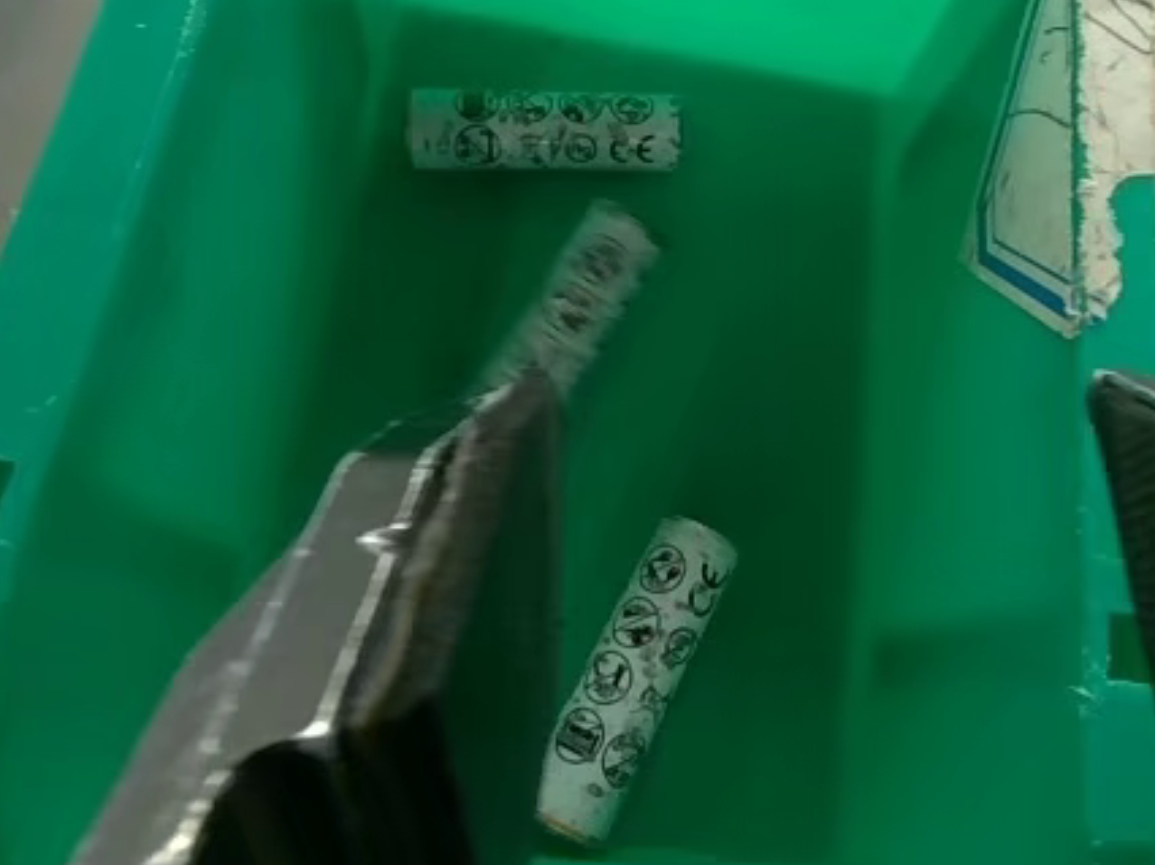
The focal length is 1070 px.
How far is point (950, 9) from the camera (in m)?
0.194
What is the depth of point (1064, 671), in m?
0.109
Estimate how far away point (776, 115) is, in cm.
21.8
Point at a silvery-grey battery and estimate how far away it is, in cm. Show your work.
Position in the image: (611, 719)
Endpoints: (556, 830), (703, 528)
Apparent size = √((703 - 556)² + (830 - 528)²) = 336 px
Actual size ≈ 5.0 cm
Distance from the camera = focal length · actual size / apparent size = 1070 · 5.0 / 336 = 15.9 cm
